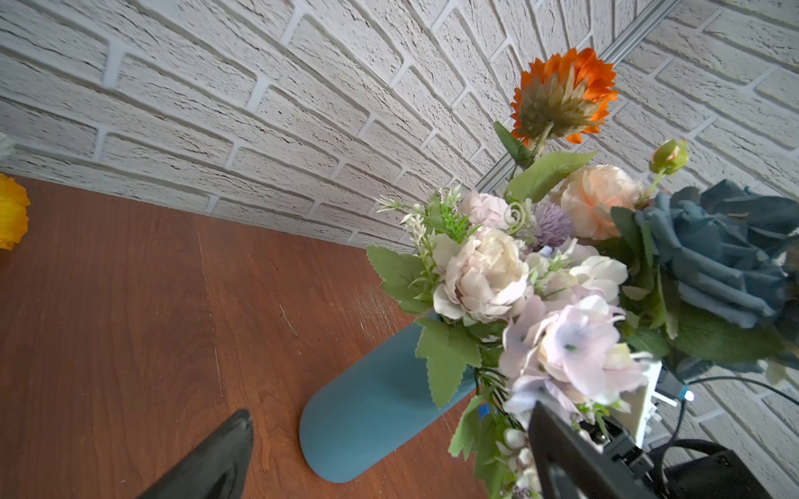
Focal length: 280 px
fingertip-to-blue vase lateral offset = 0.016 m to the left
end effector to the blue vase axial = 0.119 m
